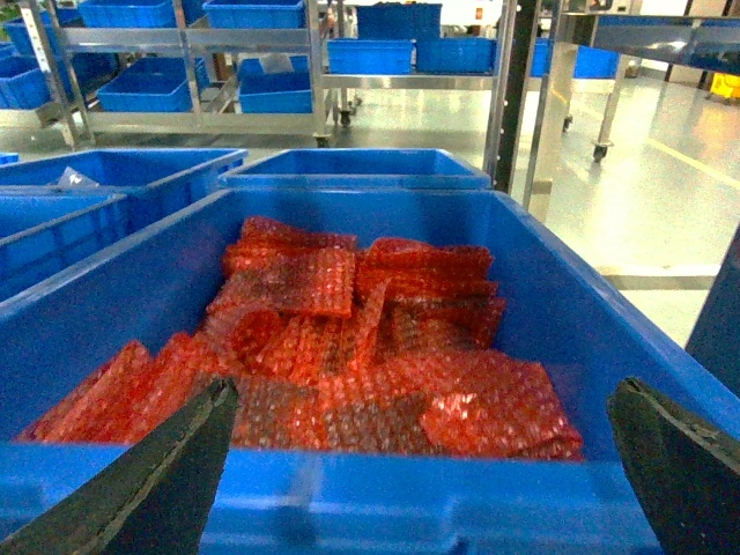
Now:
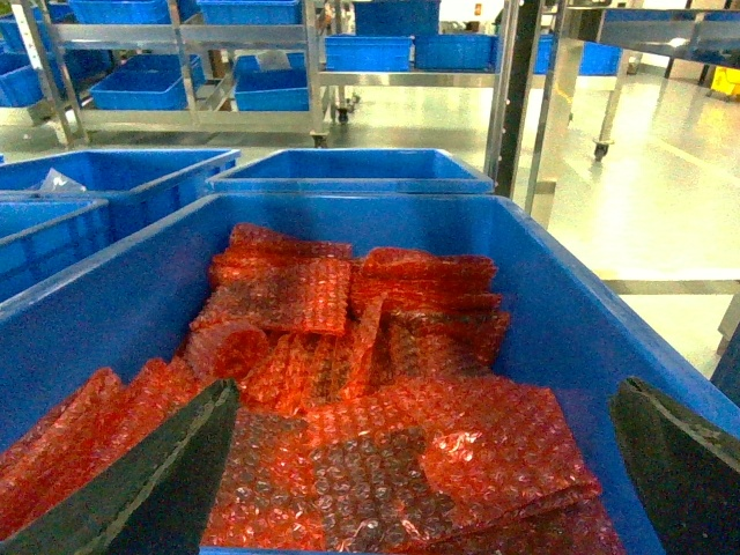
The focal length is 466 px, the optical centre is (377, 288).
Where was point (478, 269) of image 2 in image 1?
[475, 259]
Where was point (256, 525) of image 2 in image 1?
hidden
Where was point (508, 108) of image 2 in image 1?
[506, 109]
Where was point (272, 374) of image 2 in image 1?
[285, 349]
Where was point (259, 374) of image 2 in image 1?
[274, 348]
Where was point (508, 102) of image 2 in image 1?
[506, 103]
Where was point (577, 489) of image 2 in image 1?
[560, 441]
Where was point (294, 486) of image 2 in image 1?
[308, 440]
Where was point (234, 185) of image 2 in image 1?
[244, 181]
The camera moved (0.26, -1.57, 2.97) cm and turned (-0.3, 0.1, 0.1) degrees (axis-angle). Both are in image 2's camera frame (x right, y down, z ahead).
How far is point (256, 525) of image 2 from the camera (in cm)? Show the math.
Same point in image 1: hidden, so can't triangulate
Depth by eye ≈ 21.5 cm
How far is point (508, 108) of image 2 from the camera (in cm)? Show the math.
Same point in image 1: (506, 109)
Lens distortion: small
With the camera's turn undone = (506, 109) rotated by (0.3, -0.1, -0.1) degrees = (505, 106)
Shift in x = 505 - 508 = -3 px, too small to triangulate
Depth by eye ≈ 75.4 cm
